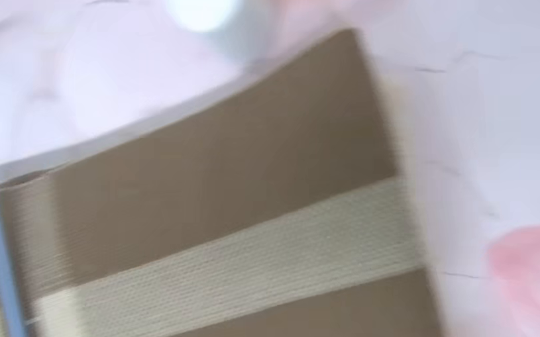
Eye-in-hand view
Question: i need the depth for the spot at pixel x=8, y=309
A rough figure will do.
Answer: 23 centimeters.

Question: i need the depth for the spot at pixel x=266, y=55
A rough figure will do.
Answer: 22 centimeters.

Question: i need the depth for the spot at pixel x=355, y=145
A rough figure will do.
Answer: 17 centimeters.

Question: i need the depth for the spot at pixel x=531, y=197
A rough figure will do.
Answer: 18 centimeters.

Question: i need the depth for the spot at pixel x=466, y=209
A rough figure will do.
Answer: 19 centimeters.

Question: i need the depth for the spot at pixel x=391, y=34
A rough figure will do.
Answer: 21 centimeters.

